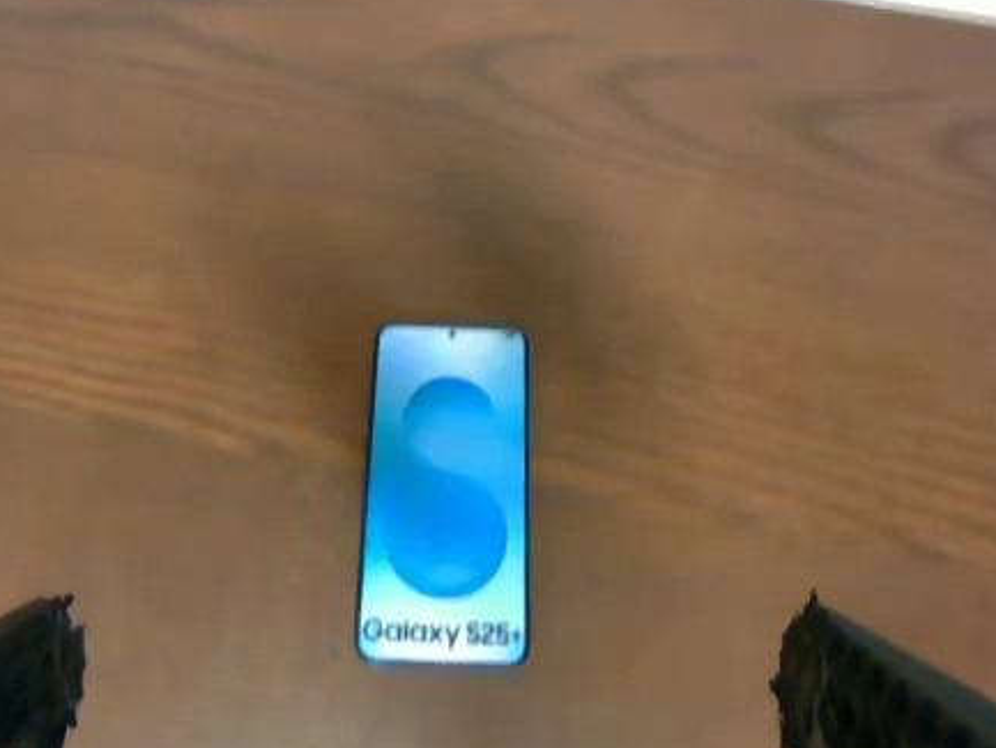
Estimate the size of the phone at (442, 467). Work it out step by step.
Real size ~ 15.5 cm
Endpoints: (442, 325), (442, 661)
Size in the image = 661 - 325 = 336 px
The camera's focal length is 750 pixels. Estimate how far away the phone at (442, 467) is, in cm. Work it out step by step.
Distance from the camera = focal length * real size / size in the image = 750 * 15.5 / 336 = 34.6 cm
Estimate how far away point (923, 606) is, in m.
0.34
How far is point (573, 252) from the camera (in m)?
0.40
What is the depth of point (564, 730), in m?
0.32
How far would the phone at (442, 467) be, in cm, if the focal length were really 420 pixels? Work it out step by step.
Distance from the camera = focal length * real size / size in the image = 420 * 15.5 / 336 = 19.4 cm
